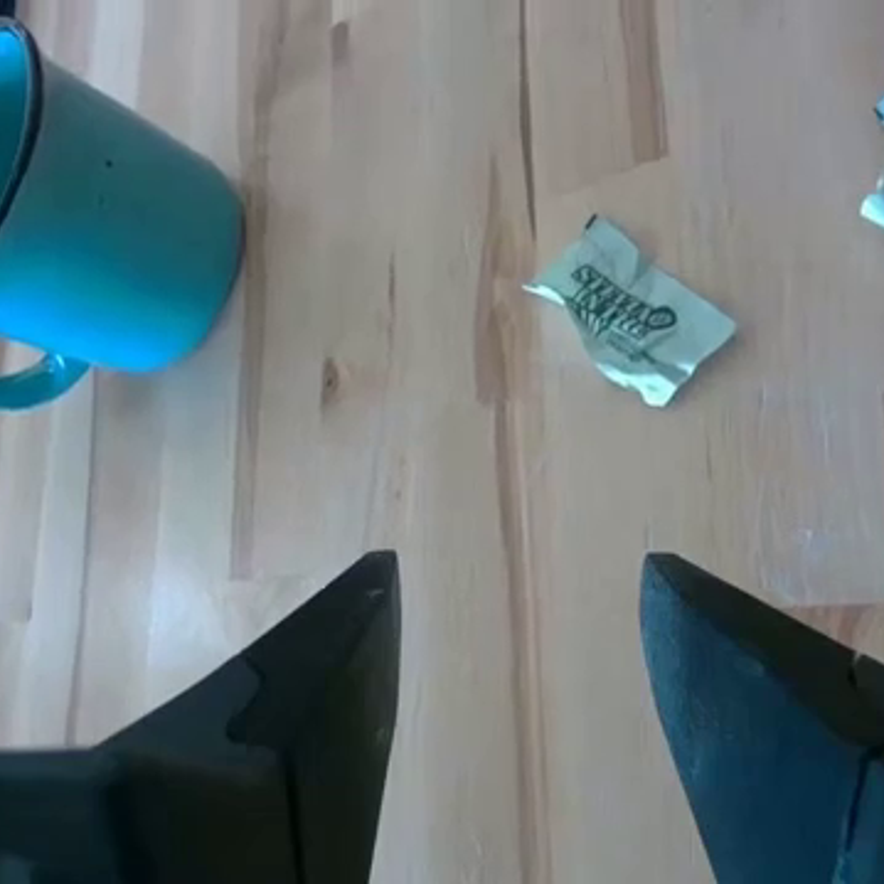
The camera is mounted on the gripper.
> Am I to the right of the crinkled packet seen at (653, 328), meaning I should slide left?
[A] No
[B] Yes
A
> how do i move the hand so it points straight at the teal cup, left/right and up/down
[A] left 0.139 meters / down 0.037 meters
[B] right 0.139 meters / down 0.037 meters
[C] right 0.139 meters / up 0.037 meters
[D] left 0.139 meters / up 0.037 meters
D
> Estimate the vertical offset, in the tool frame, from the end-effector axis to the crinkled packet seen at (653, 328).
Up 0.012 meters
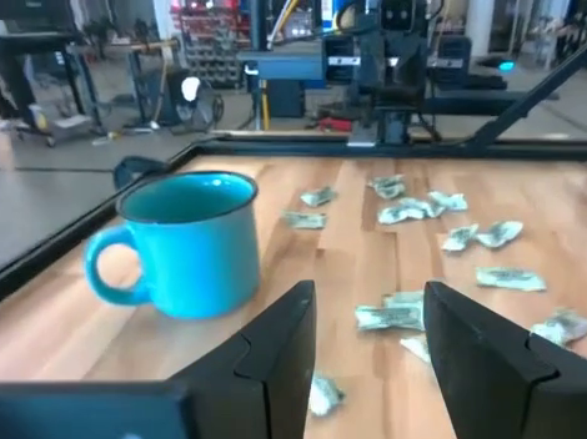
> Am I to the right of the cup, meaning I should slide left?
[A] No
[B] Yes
B
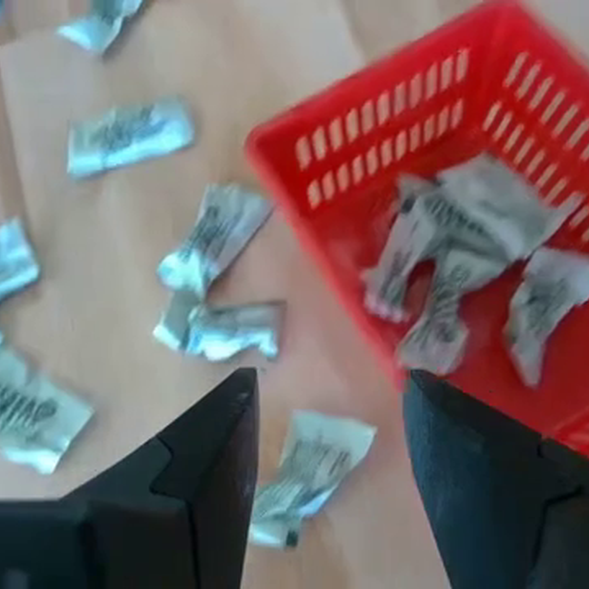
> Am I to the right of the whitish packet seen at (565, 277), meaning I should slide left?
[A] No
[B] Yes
A
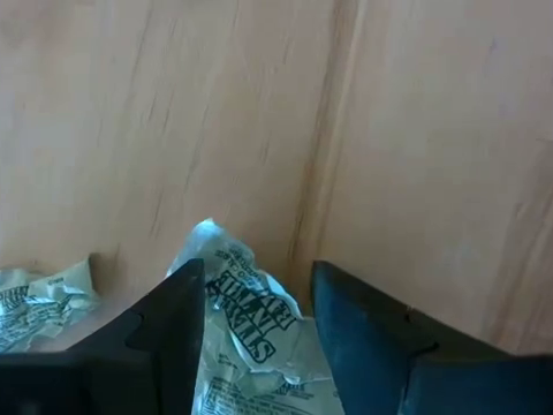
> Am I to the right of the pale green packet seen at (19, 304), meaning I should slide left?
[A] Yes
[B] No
A
